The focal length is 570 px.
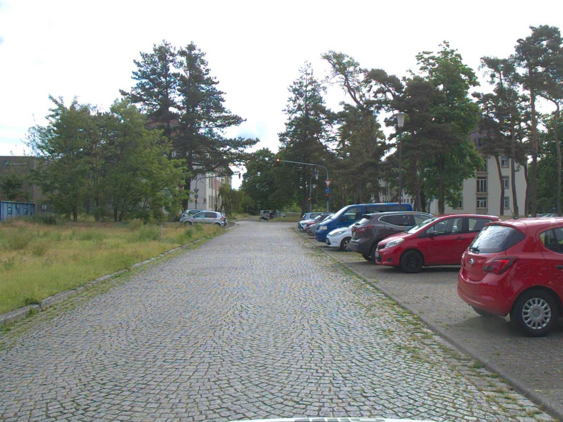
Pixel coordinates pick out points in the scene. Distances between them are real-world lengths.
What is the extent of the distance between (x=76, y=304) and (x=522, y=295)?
7.43m

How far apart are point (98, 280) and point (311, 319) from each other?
6.52 meters

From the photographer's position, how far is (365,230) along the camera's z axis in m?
17.6

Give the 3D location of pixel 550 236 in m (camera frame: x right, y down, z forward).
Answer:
(4.13, 0.37, 8.53)

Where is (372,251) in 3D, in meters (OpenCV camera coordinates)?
(2.85, 1.20, 17.69)

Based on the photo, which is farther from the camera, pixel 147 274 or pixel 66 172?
pixel 66 172

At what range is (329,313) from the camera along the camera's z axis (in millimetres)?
8682

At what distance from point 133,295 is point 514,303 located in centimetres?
672

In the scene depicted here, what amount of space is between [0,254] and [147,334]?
15.1 metres

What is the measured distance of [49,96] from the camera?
48.0 meters

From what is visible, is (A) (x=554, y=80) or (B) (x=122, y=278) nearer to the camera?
(B) (x=122, y=278)

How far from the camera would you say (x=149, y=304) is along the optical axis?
31.6 feet

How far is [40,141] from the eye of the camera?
46.5 meters

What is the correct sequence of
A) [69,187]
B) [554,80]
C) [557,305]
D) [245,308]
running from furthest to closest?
[554,80], [69,187], [245,308], [557,305]

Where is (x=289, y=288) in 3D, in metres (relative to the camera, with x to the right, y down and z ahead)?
(0.16, 1.48, 11.48)

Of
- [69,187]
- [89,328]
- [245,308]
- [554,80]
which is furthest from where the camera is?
[554,80]

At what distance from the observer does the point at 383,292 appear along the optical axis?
37.7 ft

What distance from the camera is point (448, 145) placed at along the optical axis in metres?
51.9

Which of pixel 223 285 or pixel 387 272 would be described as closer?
pixel 223 285

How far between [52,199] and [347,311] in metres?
44.4

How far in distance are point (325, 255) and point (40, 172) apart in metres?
32.9

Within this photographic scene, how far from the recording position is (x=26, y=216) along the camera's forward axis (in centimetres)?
4458

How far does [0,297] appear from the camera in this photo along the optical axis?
9367 millimetres
